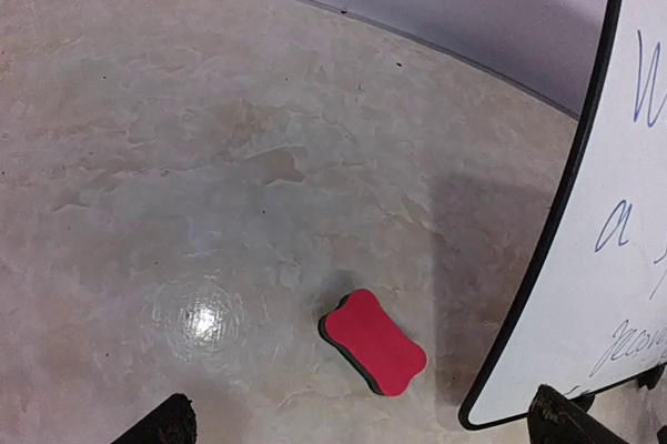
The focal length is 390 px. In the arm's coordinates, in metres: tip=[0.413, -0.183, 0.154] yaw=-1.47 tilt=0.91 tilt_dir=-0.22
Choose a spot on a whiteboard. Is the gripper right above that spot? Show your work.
Whiteboard: pixel (613, 304)
Where the gripper would land: (270, 393)
Gap right in the image ≈ 0.207 m
Gap up in the image ≈ 0.042 m
Image right, in the arm's axes = (cos(yaw), sin(yaw)) = (cos(-1.47), sin(-1.47)) = (0.101, -0.995)
Image up, in the arm's axes = (-sin(yaw), cos(yaw)) = (0.995, 0.101)
Move = gap right × image right + gap up × image up = 0.207 × (0.101, -0.995) + 0.042 × (0.995, 0.101) = (0.063, -0.202) m
Target = tip + move = (0.413, -0.183) + (0.063, -0.202) = (0.476, -0.385) m
Distance to move = √(0.063² + (-0.202)²) = 0.212 m
Lined up (within 0.02 m)? 0.212 ≥ 0.02, so no
